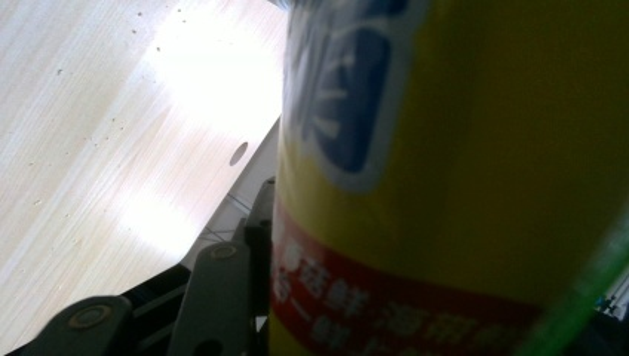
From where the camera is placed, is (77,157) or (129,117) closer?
(77,157)

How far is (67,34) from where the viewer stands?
17.2cm

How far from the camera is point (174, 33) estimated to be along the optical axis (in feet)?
0.80

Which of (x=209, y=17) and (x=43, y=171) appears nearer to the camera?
(x=43, y=171)

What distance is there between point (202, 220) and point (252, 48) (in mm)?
370

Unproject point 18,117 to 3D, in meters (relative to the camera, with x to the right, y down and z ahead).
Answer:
(-0.164, -0.033, 0.178)

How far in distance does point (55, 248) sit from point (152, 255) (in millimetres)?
222

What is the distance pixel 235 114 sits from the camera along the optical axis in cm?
44.3

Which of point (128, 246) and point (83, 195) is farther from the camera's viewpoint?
point (128, 246)

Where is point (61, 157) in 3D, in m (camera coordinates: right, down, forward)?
(-0.175, -0.014, 0.222)

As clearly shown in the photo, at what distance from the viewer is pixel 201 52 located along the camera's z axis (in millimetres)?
286

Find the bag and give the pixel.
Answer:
(460,184)

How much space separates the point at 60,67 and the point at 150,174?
0.566 ft

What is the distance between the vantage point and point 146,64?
0.24 meters

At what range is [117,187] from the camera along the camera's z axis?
0.995ft

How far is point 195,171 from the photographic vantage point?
44.1cm

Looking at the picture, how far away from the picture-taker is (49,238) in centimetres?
26.2

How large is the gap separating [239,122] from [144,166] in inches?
6.99
